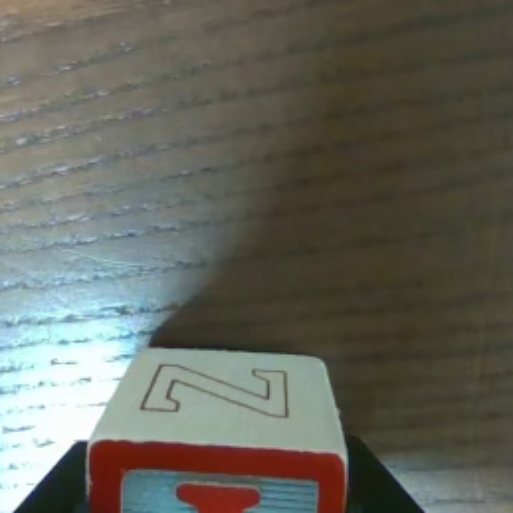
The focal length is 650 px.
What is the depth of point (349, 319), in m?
0.098
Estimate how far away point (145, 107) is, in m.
0.097
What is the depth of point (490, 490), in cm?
9.9
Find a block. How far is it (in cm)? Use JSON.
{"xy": [216, 448], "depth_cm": 7.4}
